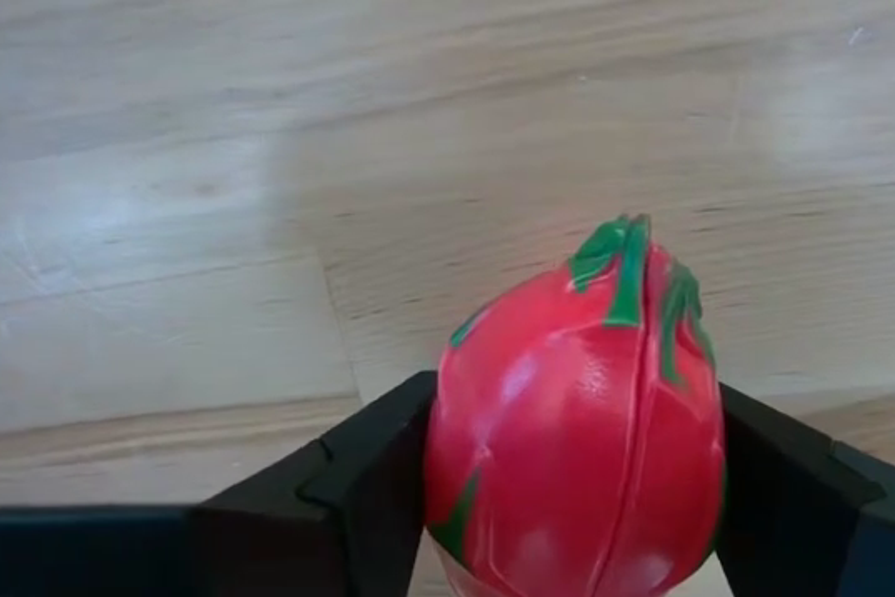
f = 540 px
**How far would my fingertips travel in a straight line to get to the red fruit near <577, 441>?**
approximately 0.039 meters

